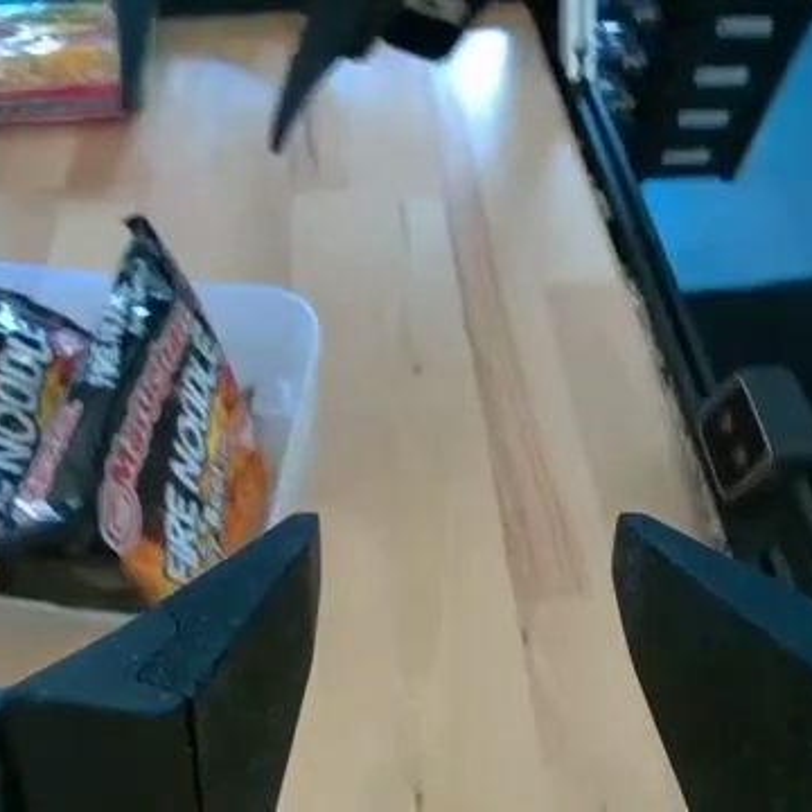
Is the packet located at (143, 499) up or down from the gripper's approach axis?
down
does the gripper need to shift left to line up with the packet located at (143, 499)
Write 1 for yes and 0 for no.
1
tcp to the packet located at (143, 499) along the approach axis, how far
approx. 12.8 cm
